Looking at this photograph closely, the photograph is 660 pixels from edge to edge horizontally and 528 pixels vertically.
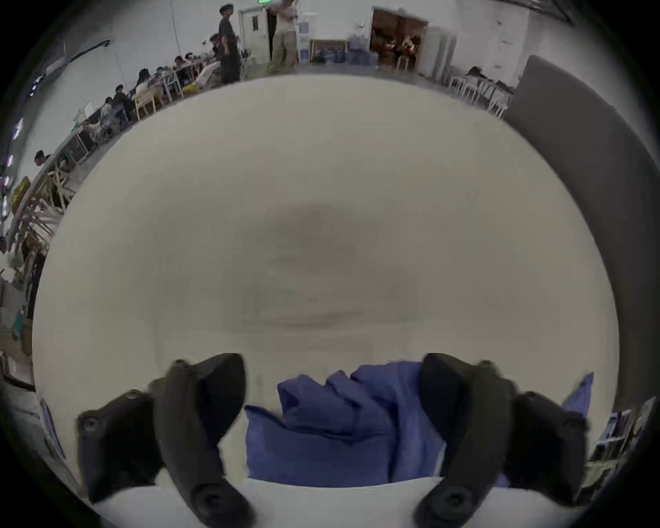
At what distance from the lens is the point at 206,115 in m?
0.34
